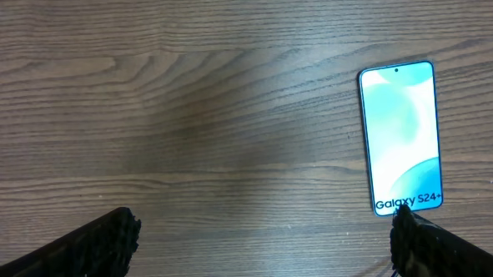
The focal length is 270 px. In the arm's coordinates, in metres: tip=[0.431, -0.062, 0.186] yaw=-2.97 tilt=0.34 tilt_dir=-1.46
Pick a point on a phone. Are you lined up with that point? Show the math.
Phone: at (397, 86)
Going straight down, the gripper lands at: (262, 138)
Gap right in the picture ~ 0.135 m
Gap up in the picture ~ 0.056 m
Picture right, in the arm's axes = (cos(yaw), sin(yaw)) = (cos(-2.97), sin(-2.97)) = (-0.985, -0.171)
Picture up, in the arm's axes = (-sin(yaw), cos(yaw)) = (0.171, -0.985)
Move = gap right * picture right + gap up * picture up = 0.135 * (-0.985, -0.171) + 0.056 * (0.171, -0.985) = (-0.123, -0.078) m
Goal = tip + move = (0.431, -0.062) + (-0.123, -0.078) = (0.308, -0.140) m
Distance to move = sqrt((-0.123)**2 + (-0.078)**2) = 0.146 m
Lined up (within 0.02 m)? 0.146 >= 0.02, so no
